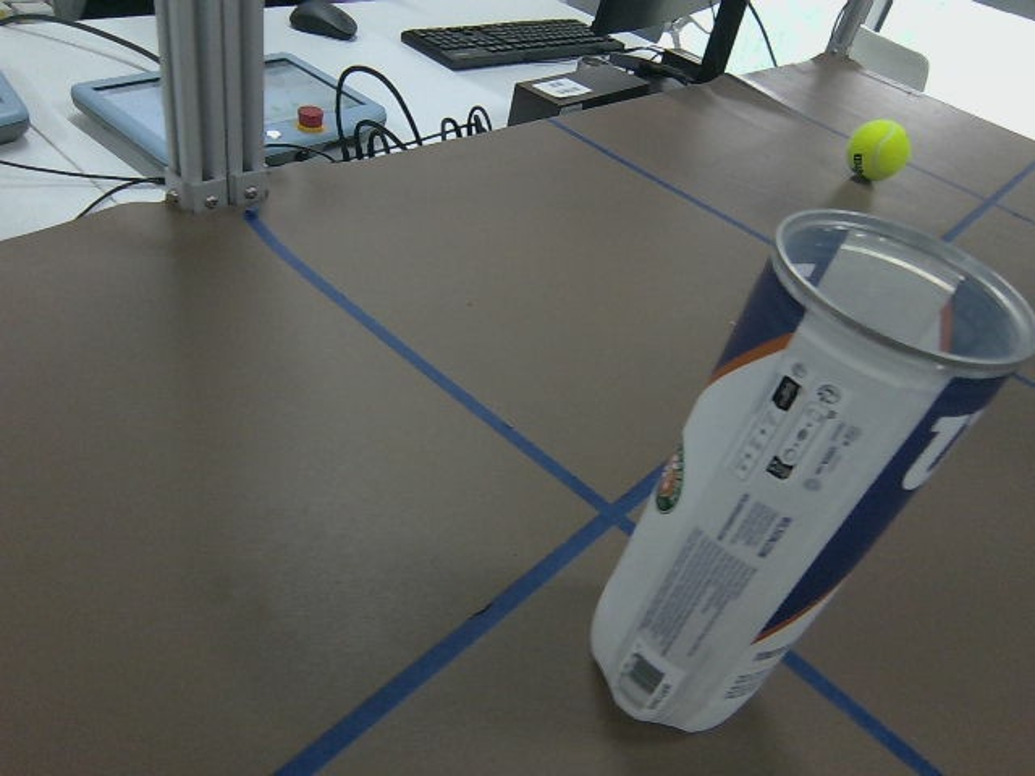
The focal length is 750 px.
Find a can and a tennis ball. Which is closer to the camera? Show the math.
Can: at (875, 340), depth: about 18.8 cm
Tennis ball: at (878, 146), depth: about 84.4 cm
Depths: 18.8 < 84.4
Closer to the camera: can
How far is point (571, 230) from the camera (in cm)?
64.6
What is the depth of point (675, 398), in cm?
49.9
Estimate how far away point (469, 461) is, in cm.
41.8
